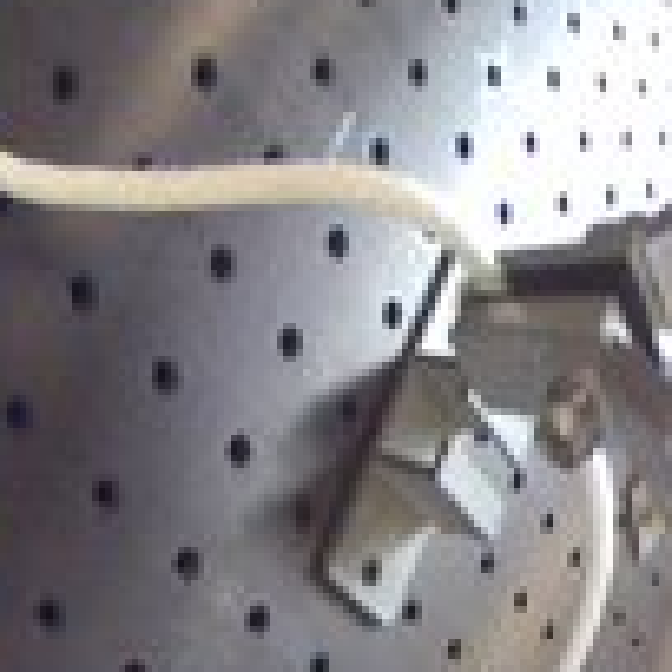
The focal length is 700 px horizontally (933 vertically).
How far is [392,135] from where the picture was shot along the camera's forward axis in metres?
0.194

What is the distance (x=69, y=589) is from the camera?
0.471 feet

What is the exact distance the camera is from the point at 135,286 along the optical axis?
0.497ft

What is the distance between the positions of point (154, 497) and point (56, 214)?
54mm

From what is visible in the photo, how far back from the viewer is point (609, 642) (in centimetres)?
28.2

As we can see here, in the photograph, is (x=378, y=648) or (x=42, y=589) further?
(x=378, y=648)

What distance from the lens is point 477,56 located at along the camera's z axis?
0.705 feet

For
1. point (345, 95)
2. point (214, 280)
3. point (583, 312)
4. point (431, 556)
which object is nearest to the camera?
point (583, 312)

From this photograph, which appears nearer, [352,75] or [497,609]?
[352,75]

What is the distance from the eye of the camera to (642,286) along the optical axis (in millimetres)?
108

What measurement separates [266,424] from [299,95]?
64mm

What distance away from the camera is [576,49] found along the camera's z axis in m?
0.249

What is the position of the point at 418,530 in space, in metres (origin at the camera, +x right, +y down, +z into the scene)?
(0.024, 0.043, 0.202)

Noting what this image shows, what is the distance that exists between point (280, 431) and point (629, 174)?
184 millimetres

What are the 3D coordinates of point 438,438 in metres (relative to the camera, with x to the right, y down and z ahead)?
(0.030, 0.022, 0.200)

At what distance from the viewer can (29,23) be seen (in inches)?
5.25

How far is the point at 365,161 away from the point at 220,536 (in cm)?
8.5

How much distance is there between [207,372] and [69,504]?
0.133 feet

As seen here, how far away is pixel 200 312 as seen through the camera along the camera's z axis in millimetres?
161

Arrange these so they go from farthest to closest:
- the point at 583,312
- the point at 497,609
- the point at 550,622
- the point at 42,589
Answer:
the point at 550,622, the point at 497,609, the point at 42,589, the point at 583,312

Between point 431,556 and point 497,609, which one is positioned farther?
point 497,609

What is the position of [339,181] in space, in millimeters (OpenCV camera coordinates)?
(1, -21, 126)

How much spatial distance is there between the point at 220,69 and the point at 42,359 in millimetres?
67
